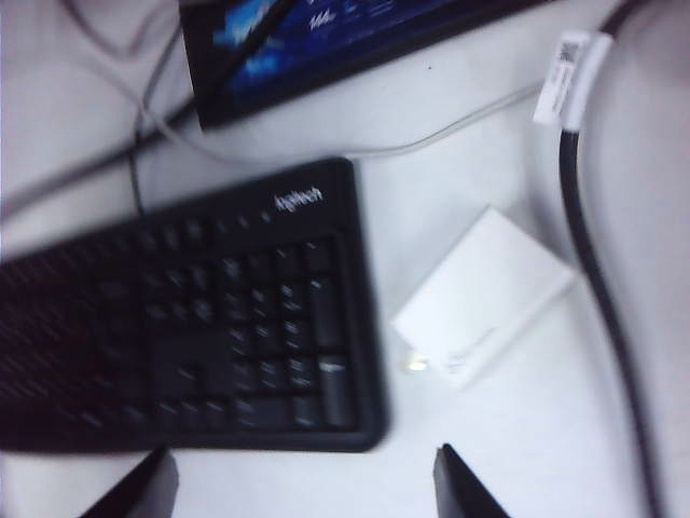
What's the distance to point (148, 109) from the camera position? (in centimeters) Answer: 34.6 cm or so.
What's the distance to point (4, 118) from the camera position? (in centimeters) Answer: 44.2 cm or so.
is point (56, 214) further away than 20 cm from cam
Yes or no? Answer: yes
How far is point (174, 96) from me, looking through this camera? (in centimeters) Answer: Estimated at 33.3 cm.
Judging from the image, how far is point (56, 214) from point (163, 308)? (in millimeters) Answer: About 165 mm apart.
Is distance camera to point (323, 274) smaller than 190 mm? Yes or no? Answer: no
